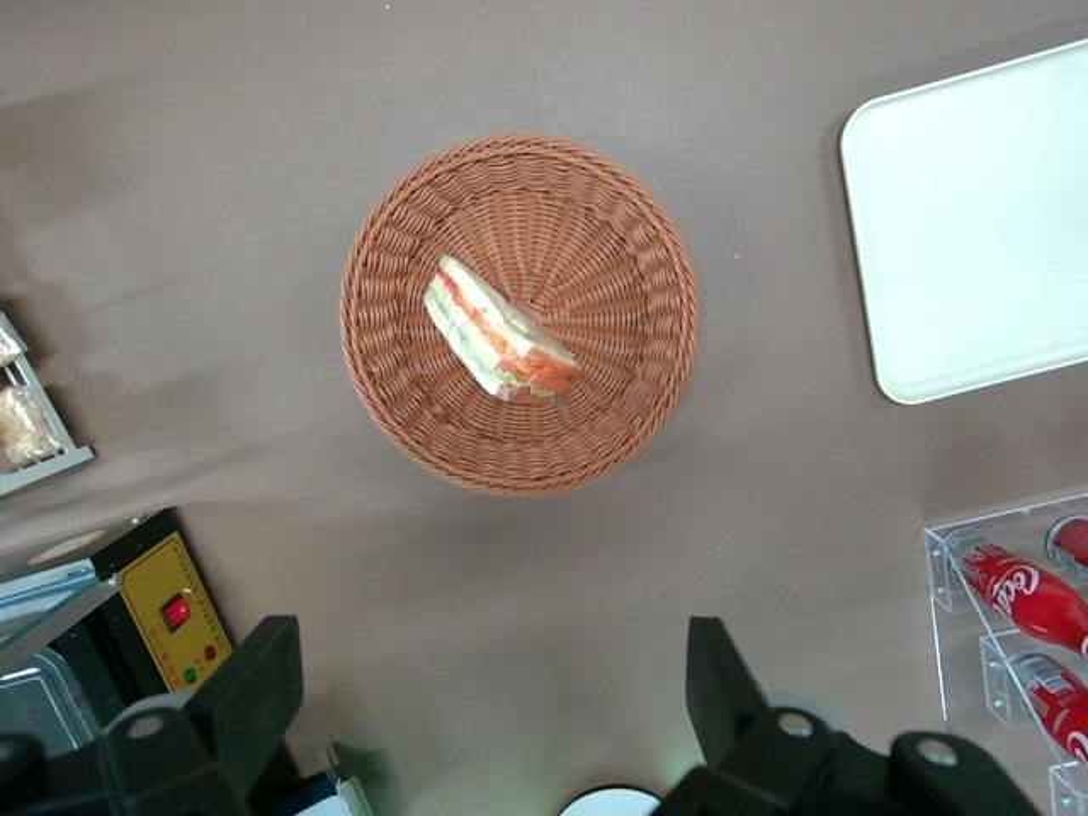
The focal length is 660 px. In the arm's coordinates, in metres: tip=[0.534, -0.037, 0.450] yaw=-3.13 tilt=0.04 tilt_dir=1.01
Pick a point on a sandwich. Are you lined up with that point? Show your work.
Sandwich: pixel (497, 332)
Where the gripper would land: (540, 392)
Offset right in the image ≈ -0.030 m
Offset up in the image ≈ 0.049 m
Image right, in the arm's axes = (cos(yaw), sin(yaw)) = (cos(-3.13), sin(-3.13)) = (-1.000, -0.012)
Image up, in the arm's axes = (-sin(yaw), cos(yaw)) = (0.012, -1.000)
Move = offset right × image right + offset up × image up = -0.030 × (-1.000, -0.012) + 0.049 × (0.012, -1.000) = (0.031, -0.049) m
Target = tip + move = (0.534, -0.037) + (0.031, -0.049) = (0.565, -0.086) m
Distance to move = √(0.031² + (-0.049)²) = 0.058 m
Lined up (within 0.02 m)? 0.058 ≥ 0.02, so no
